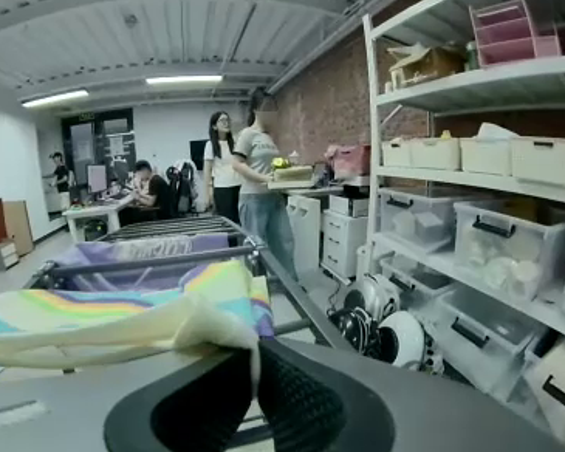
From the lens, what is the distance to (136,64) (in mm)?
2878

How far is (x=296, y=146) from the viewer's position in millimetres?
3782

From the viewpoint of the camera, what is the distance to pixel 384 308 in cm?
116.2

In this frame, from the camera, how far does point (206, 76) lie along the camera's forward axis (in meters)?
3.14

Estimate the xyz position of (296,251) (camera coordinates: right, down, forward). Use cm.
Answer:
(13.7, 24.6, 225.6)

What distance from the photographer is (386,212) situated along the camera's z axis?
1.34 m

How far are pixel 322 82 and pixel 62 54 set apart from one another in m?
3.60

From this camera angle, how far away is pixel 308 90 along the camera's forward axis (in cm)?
314.5

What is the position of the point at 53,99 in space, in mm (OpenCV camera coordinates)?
(-3502, -1988, 2349)

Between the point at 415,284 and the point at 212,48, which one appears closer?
the point at 415,284

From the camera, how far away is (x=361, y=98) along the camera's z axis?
7.282ft

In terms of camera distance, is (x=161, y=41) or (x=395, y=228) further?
(x=161, y=41)

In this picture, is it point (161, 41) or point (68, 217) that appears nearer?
point (68, 217)

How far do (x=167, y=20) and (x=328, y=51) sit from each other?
6.540 ft

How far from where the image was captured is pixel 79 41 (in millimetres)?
1784

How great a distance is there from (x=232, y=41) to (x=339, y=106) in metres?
1.80

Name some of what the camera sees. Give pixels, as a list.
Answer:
- cloth (65, 313)

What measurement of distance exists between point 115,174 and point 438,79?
3823mm
